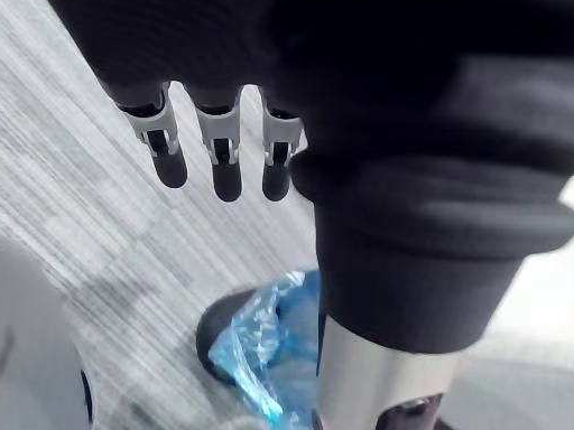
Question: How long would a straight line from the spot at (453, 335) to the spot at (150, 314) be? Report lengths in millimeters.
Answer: 562 millimeters

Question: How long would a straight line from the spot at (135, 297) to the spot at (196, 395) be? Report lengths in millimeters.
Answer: 202 millimeters

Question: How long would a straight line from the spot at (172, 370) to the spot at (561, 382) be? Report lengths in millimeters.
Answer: 617 millimeters

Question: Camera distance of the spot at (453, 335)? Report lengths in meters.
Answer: 0.065 meters

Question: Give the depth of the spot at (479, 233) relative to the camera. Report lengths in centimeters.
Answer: 5.3 centimeters

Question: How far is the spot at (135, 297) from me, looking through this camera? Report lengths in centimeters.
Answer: 53.5 centimeters

